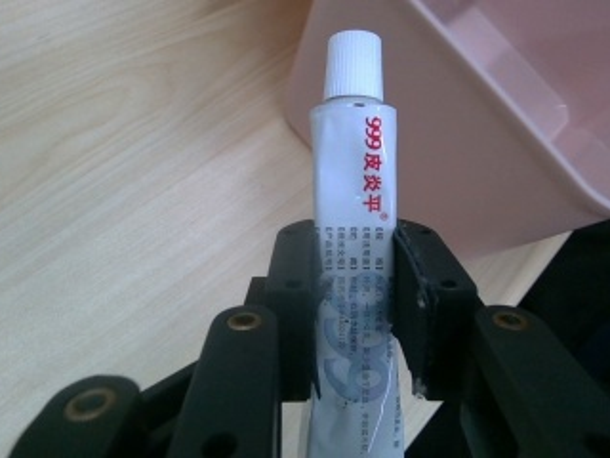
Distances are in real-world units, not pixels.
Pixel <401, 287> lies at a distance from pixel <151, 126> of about 19.2 centimetres.
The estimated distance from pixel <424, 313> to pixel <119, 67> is 23.4 centimetres.
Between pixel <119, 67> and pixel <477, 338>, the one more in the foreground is pixel <477, 338>.
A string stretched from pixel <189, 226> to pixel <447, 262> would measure 16.9 centimetres.
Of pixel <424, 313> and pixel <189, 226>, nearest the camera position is pixel <424, 313>.
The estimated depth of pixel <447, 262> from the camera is 8.4 centimetres.
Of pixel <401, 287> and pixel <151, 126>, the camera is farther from pixel <151, 126>.
